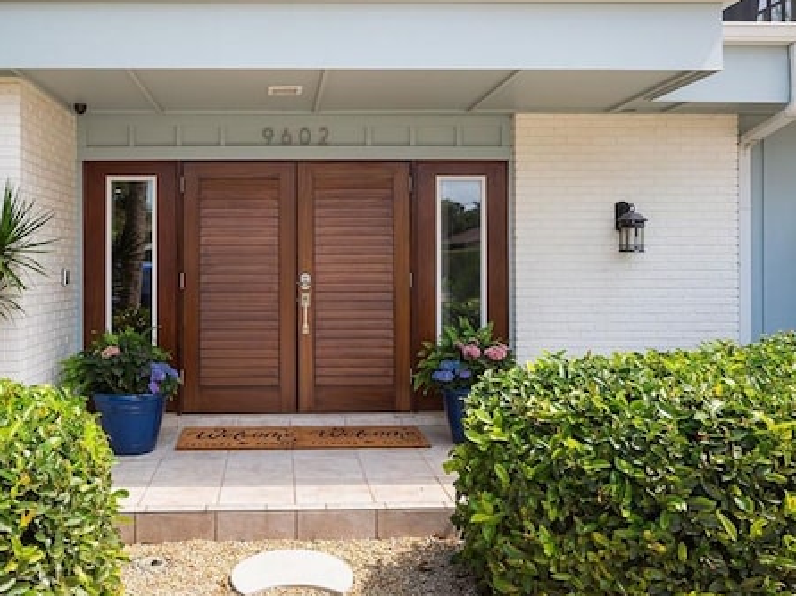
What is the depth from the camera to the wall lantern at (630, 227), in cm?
540.6
